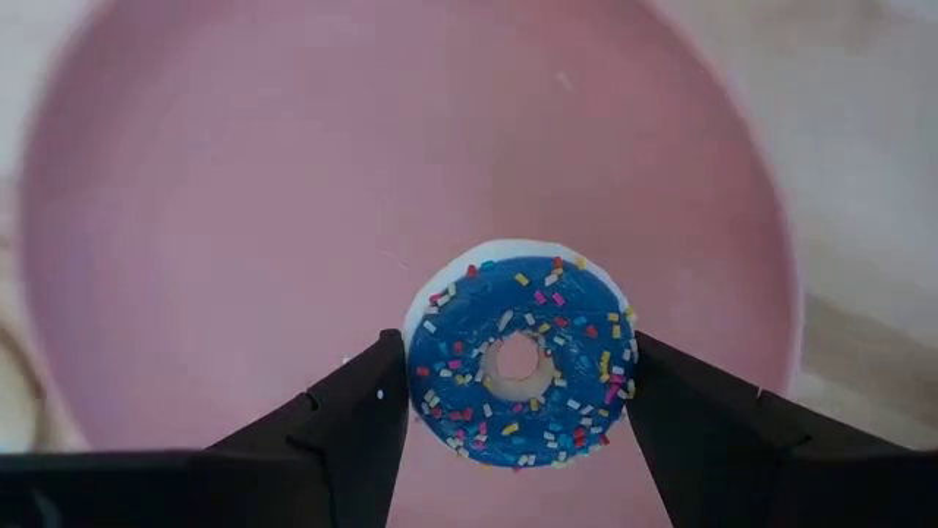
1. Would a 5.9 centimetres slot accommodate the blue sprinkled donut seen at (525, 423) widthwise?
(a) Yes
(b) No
a
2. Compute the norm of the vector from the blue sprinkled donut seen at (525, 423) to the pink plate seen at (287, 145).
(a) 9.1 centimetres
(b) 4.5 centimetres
a
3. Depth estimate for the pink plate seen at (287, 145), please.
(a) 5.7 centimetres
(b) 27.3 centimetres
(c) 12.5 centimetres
c
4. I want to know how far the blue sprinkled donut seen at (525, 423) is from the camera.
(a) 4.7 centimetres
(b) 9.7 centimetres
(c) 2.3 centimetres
b
